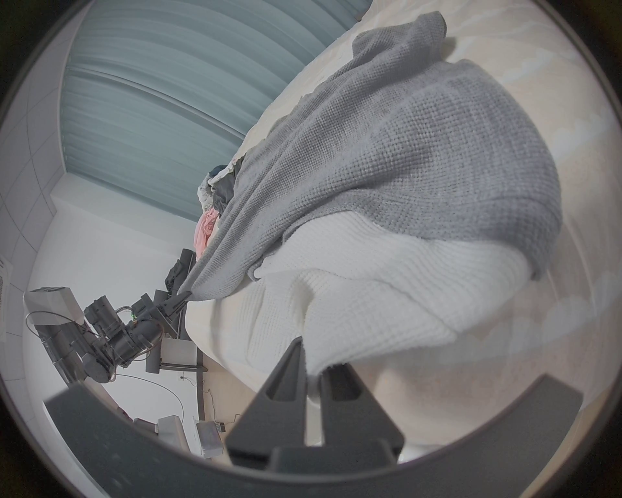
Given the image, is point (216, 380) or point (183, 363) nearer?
point (216, 380)

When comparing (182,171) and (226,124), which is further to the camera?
(182,171)

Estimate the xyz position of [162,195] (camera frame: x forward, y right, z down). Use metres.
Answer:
(1.666, -1.926, -0.685)

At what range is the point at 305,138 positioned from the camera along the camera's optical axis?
0.190 m

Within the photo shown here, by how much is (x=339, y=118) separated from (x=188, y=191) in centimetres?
226.9

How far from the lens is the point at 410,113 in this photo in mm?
75

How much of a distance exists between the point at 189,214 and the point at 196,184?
618mm

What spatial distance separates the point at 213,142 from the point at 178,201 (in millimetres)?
1040

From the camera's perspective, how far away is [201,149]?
1329 millimetres

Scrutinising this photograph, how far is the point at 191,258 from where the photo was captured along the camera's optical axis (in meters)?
2.009

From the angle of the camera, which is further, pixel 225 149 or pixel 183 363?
pixel 183 363

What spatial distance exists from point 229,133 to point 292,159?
5.247 feet

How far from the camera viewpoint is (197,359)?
68.16 inches

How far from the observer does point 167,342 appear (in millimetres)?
1512

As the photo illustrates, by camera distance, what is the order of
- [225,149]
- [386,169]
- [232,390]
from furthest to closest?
[225,149], [232,390], [386,169]

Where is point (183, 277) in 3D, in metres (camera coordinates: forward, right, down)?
(1.822, -1.633, 0.361)

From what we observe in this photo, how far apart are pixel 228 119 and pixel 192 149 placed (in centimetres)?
50.6

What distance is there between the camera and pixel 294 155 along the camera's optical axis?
0.669ft

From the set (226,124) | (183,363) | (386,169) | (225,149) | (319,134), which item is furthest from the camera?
(183,363)

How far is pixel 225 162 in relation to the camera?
1.517 meters

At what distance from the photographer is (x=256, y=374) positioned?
17.7cm

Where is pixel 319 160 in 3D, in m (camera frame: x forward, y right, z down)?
(0.195, 0.011, -0.110)

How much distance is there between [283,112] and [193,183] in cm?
176.7
